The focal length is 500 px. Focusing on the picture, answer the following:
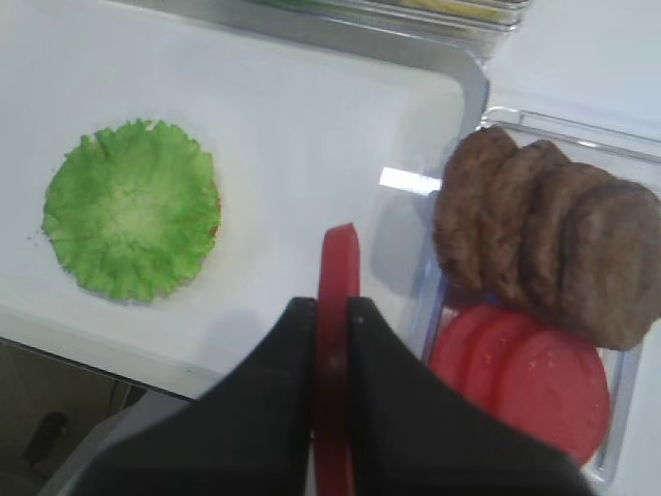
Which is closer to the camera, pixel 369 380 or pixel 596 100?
pixel 369 380

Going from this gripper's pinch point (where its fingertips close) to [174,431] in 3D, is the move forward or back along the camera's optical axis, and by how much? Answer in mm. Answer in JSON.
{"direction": "back", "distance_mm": 60}

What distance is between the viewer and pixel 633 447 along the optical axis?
0.298 meters

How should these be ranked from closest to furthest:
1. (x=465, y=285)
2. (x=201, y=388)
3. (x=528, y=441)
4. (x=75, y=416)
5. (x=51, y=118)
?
(x=528, y=441)
(x=465, y=285)
(x=201, y=388)
(x=51, y=118)
(x=75, y=416)

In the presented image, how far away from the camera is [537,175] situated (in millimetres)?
265

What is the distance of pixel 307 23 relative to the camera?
33.3cm

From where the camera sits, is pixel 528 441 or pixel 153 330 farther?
pixel 153 330

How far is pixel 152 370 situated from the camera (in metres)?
0.322

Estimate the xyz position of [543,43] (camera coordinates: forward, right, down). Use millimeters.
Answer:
(332, 137, -123)

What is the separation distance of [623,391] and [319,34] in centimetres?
29.2

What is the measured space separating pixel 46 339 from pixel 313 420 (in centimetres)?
29.0

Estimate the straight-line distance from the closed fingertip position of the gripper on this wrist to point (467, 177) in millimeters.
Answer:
148

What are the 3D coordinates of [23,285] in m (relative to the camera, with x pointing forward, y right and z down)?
(0.340, -0.207, 0.036)

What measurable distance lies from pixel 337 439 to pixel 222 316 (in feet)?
0.755

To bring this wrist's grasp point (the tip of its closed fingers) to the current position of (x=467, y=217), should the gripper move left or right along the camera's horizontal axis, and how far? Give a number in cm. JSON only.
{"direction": "right", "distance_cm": 6.6}

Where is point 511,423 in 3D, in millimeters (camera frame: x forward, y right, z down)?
(264, 93, 99)

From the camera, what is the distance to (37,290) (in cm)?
33.8

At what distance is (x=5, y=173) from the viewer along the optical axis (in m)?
0.353

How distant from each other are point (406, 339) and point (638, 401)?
14.0 cm

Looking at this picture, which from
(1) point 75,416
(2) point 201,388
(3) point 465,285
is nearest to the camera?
(3) point 465,285

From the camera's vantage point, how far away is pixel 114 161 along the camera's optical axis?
0.327m

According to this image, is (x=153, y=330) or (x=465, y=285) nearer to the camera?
(x=465, y=285)

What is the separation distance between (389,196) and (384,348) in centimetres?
24.3

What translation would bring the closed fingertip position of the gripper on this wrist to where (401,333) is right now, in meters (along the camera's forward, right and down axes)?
(0.194, 0.043, 0.038)

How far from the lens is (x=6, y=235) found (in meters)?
0.346

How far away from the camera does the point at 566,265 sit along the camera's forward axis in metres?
0.256
